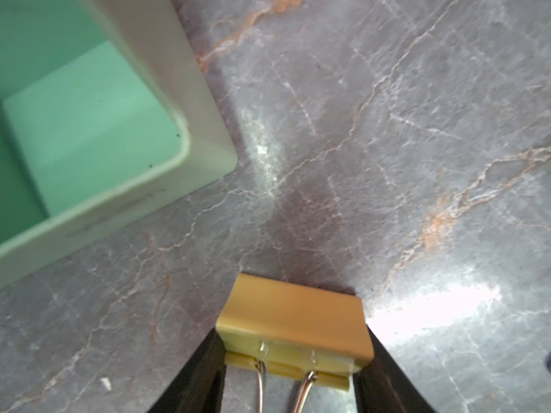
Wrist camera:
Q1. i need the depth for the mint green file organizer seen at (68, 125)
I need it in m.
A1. around 0.095 m

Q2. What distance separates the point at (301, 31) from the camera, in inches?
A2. around 3.4 in

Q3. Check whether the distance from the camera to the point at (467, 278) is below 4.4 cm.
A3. no

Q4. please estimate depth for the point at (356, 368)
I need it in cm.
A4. around 7.7 cm

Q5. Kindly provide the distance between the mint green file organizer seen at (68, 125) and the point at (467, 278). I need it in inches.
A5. around 6.7 in

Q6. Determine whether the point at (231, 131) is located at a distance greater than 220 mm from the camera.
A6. no

